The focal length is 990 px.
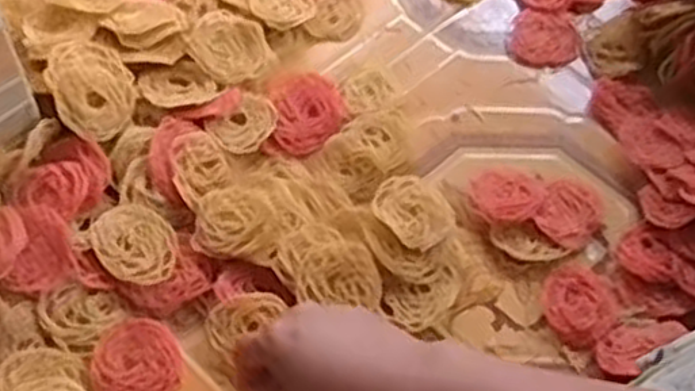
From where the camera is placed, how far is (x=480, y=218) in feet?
2.421

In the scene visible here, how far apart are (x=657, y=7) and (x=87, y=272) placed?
19.27 inches

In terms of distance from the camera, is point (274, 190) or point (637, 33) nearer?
point (274, 190)

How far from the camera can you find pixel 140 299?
695mm

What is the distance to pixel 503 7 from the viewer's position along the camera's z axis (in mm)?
874

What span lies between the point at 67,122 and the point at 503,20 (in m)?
0.378

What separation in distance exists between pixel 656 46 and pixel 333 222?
313mm

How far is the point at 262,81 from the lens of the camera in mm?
819

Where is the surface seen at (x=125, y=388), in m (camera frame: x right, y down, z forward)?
(-0.149, 0.130, 0.661)

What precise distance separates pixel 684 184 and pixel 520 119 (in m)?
0.147

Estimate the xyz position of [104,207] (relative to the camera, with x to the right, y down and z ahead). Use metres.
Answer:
(-0.178, 0.009, 0.732)

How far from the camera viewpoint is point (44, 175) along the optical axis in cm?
72.4

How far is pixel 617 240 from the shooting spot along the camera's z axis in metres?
0.733

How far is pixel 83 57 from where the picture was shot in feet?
2.504

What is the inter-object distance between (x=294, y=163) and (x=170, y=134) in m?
0.098

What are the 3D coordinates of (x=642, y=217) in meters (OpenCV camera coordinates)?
(0.222, 0.016, 0.736)

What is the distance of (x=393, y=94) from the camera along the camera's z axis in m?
0.809

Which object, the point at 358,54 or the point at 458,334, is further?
the point at 358,54

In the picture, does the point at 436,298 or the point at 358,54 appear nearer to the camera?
the point at 436,298

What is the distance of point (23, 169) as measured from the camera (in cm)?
72.4

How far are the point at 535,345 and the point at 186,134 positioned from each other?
0.302m
